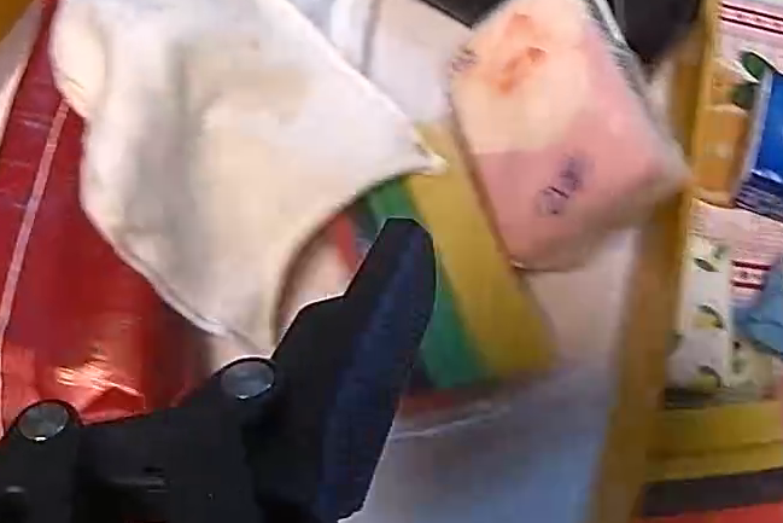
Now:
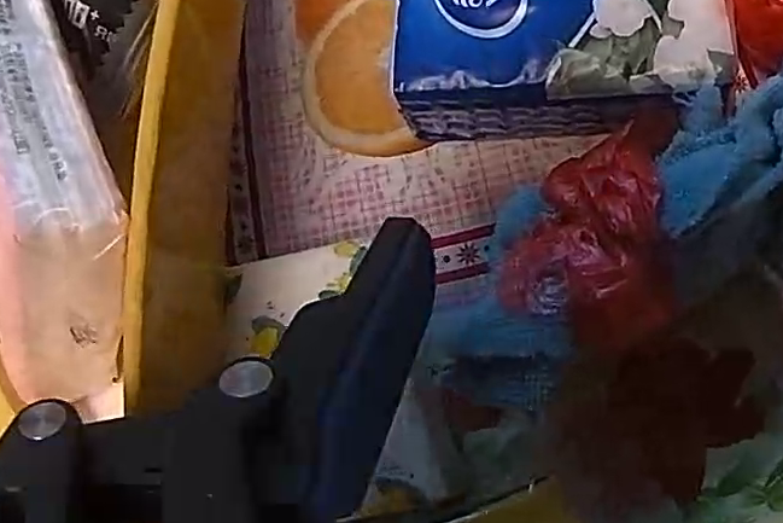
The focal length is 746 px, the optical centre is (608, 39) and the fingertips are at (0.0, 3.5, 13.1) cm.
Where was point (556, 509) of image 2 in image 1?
[774, 417]
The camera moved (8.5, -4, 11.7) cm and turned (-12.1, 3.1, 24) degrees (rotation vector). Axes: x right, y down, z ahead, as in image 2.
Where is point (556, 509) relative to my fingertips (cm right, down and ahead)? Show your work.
In image 1: (774, 417)
Lens distortion: large, but it mostly cancels out here
Corrected for the turn = (774, 417) rotated by (12.1, -3.1, -24) degrees = (820, 155)
Parallax in y = 155 - 509 = -354 px
Pixels from centre = 155 - 39 = 116 px
Depth = (focal length * move down - pixels from centre * move ahead) / parallax = (746 * (-4) - 116 * 11.7) / (-354) = (-2984 - 1357.2) / (-354) = -4341.2 / (-354) = 12.3 cm
Right of the camera ~ -1.0 cm
Down from the camera ~ 9.0 cm
From the fingertips = (right, down, depth) - fingertips = (-1.0, 9.0, 12.3) - (0.0, 3.5, 13.1) = (-1.0, 5.5, -0.8) cm
Would closing now pinch that exact spot? no
